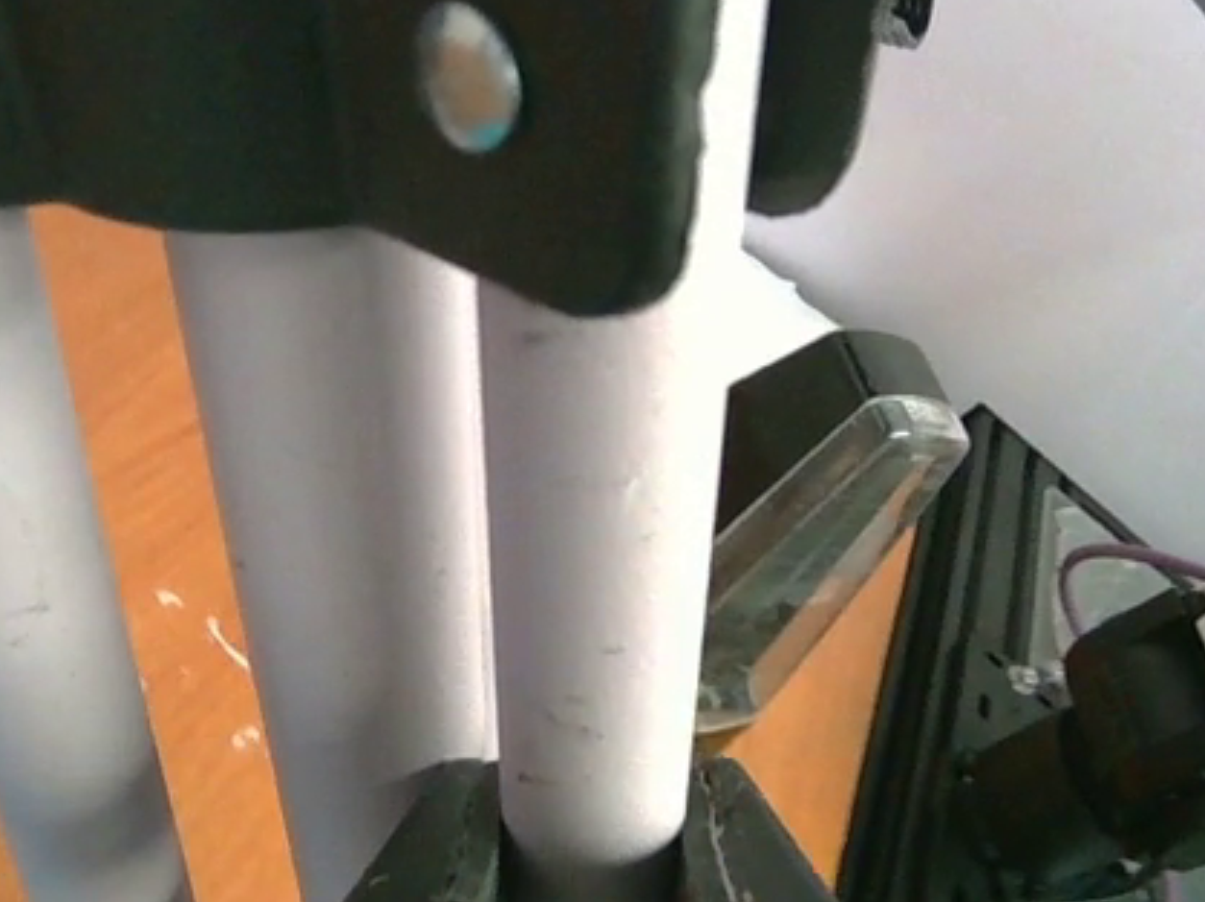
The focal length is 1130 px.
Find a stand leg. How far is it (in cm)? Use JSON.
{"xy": [603, 410], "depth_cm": 6.3}
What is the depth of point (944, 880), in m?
0.464
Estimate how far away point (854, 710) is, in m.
0.517
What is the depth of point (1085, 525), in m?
0.721
